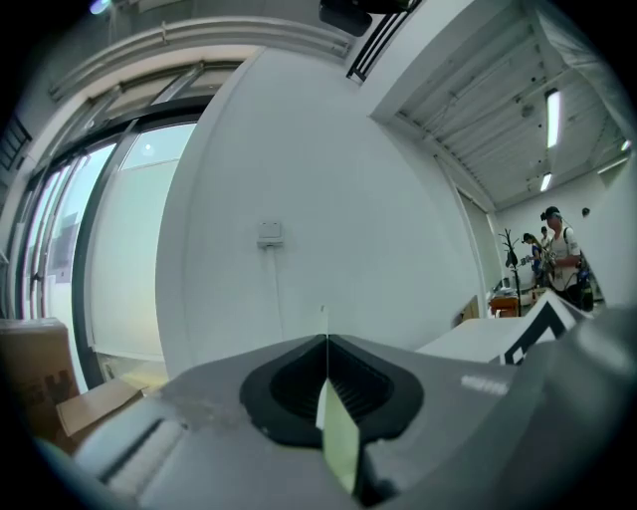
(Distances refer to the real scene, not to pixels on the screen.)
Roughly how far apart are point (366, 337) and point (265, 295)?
39.5 centimetres

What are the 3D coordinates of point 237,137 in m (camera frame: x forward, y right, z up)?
(0.514, -0.382, 0.545)

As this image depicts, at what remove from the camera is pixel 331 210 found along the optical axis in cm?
59.5

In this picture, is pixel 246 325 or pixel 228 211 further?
pixel 228 211

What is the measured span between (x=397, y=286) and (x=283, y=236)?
0.530m

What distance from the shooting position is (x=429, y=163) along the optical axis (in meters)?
1.202

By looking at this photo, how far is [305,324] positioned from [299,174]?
22.80 inches

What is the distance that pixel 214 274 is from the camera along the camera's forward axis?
39.4 centimetres

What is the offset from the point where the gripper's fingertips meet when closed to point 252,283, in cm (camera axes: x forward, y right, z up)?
(32.1, -22.2, -2.2)

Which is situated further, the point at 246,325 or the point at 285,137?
the point at 285,137

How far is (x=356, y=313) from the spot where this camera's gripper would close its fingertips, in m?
0.458

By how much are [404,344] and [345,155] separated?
38.64 inches

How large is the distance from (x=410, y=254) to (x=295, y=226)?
23.34 inches

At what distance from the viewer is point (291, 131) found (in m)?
0.624

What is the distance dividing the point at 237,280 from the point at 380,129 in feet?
4.827

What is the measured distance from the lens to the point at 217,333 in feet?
1.168

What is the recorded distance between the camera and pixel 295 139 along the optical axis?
2.031 feet

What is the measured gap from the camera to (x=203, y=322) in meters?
0.348

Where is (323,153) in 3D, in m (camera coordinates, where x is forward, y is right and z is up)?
(0.660, 0.008, 0.524)

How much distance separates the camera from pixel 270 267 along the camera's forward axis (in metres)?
0.462

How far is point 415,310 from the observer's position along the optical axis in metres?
0.642

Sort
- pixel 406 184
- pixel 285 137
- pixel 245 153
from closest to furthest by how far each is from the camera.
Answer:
1. pixel 245 153
2. pixel 285 137
3. pixel 406 184

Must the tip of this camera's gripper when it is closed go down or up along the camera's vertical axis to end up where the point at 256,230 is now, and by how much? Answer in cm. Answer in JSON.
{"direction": "up", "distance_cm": 14.1}

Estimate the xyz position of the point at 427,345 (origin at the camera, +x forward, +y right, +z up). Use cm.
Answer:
(46.2, 40.6, -33.5)

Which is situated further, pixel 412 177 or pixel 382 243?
pixel 412 177

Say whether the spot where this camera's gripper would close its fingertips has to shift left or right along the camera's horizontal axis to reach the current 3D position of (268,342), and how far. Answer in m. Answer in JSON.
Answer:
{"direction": "left", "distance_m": 0.170}

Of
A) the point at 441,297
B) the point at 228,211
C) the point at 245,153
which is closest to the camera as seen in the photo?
the point at 228,211
